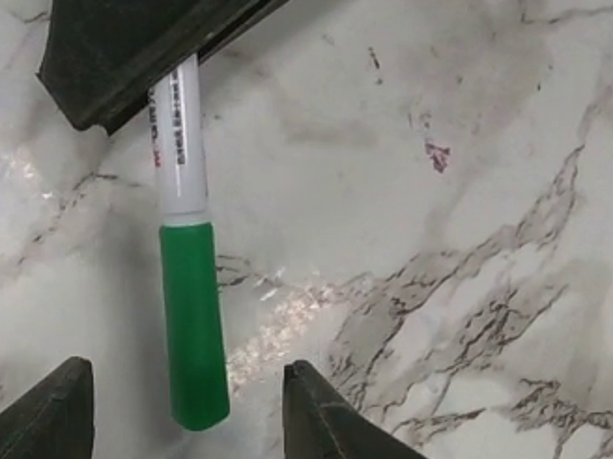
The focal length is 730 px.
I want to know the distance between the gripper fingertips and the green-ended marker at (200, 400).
0.5 cm.
